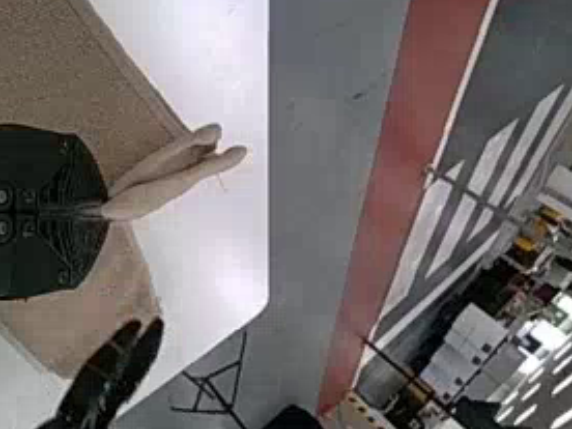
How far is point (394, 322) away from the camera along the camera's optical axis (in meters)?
6.116

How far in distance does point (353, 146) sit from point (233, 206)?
6.457ft

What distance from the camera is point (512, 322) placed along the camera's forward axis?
29.394ft

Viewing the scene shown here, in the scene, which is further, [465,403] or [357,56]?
[465,403]

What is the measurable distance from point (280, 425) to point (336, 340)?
105.6 centimetres

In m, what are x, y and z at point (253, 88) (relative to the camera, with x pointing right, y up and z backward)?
(-0.040, 0.153, -0.539)

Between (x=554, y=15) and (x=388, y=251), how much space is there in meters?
2.305

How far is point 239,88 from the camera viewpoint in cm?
52.4

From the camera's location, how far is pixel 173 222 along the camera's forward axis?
0.582 meters

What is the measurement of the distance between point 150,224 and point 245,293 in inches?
12.79

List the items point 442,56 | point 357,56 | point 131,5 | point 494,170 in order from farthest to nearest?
point 494,170, point 442,56, point 357,56, point 131,5

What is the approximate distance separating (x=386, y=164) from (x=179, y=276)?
2513mm

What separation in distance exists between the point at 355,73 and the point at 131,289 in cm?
181.5

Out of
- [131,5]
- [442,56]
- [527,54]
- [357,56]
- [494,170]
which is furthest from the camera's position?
[494,170]

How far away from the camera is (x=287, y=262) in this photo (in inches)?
109.89

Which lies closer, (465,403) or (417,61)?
(417,61)

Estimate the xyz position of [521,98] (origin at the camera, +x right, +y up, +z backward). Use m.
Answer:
(2.169, 1.077, -4.272)

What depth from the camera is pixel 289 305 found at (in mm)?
3252

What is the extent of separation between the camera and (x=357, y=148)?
101.67 inches

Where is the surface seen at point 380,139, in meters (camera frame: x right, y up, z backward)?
(0.557, 0.446, -2.722)

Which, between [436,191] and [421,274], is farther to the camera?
[421,274]

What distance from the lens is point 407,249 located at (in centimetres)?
451.3

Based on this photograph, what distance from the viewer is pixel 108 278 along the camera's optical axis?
543 mm
